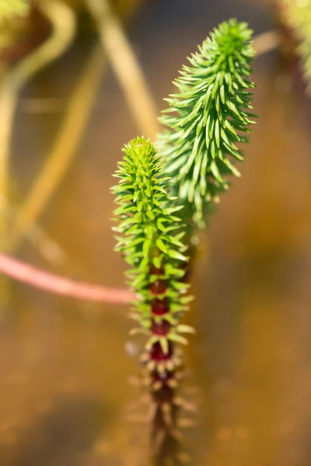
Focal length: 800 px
what is distance of the surface at (103, 248) to the camera
Measure in millimetres. Tell me briefly.
=> Somewhere near 388 mm.
How far is the surface at (103, 248) located from the young green sprout located at (152, 263) in millimetres? Answer in a sentence.
=> It's about 119 mm.
Okay, the young green sprout located at (152, 263) versus the surface at (71, 342): which one's closer to the camera? Answer in a sentence.
=> The young green sprout located at (152, 263) is in front.
Give the depth of the surface at (289, 385) relative to the camera. Measure in millimetres. Answer in a sentence.
=> I'd estimate 345 mm.
